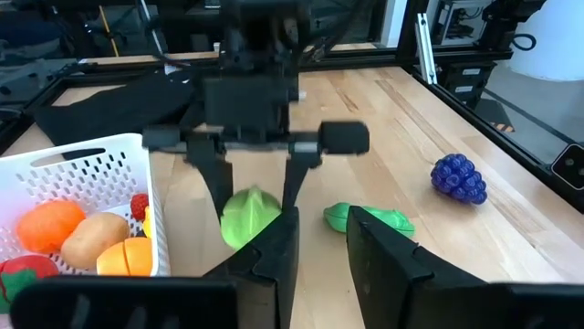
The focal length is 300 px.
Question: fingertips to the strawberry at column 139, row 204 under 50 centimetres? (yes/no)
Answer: Yes.

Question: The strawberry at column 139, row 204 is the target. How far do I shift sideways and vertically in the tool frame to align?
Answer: 17.6 centimetres to the left, 8.7 centimetres down.

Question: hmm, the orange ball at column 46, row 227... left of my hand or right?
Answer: Left.

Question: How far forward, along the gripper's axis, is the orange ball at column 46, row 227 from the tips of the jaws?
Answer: 13.5 centimetres.

